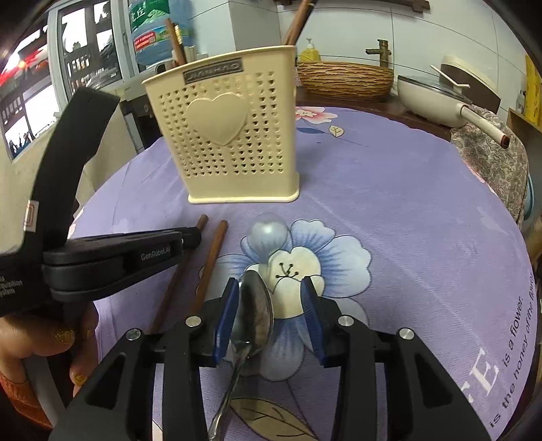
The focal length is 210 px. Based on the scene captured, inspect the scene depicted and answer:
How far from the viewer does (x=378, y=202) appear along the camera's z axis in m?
0.202

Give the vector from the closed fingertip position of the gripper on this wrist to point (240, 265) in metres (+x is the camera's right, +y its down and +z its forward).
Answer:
(-0.027, -0.006, 0.041)

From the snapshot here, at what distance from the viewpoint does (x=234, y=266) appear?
0.170 m

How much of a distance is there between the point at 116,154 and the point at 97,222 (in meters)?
0.787

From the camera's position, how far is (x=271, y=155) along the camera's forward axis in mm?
188

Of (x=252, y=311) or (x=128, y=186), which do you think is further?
(x=128, y=186)

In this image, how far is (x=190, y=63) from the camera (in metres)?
0.120

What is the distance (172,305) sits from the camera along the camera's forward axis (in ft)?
0.485

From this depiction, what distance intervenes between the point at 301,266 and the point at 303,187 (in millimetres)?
108

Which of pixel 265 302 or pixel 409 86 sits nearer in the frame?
pixel 265 302

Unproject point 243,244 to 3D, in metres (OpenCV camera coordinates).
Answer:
(-0.024, 0.014, 0.186)

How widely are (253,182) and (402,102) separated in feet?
2.160

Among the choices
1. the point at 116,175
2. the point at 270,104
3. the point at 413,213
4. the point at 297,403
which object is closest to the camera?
the point at 297,403

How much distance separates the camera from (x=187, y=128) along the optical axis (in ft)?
0.554

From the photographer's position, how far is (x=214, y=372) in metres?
0.109

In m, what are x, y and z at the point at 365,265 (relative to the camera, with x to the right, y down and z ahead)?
(0.076, 0.029, 0.153)

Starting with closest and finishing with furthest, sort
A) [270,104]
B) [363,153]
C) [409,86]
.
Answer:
[270,104], [363,153], [409,86]

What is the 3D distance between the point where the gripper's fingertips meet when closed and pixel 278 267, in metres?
0.036

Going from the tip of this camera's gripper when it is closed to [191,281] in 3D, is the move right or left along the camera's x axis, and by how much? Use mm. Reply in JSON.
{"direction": "left", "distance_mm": 68}

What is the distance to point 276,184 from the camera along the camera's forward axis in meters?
0.210

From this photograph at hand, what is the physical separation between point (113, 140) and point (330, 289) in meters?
1.090

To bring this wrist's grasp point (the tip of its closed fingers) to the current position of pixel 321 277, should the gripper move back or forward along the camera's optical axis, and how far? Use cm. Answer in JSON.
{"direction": "forward", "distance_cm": 2.4}

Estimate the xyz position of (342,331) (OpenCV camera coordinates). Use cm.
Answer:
(2.7, 3.9, 7.0)

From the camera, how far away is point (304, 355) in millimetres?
113

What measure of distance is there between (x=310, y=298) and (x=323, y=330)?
25 millimetres

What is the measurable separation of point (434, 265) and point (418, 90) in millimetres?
581

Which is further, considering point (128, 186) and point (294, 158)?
point (128, 186)
